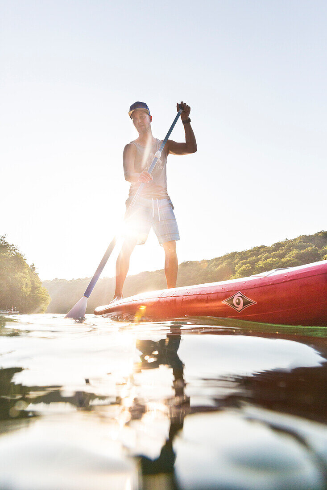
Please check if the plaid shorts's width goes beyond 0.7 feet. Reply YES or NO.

YES.

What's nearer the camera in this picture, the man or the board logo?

board logo

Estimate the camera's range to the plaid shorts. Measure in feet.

10.4

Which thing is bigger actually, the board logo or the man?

man

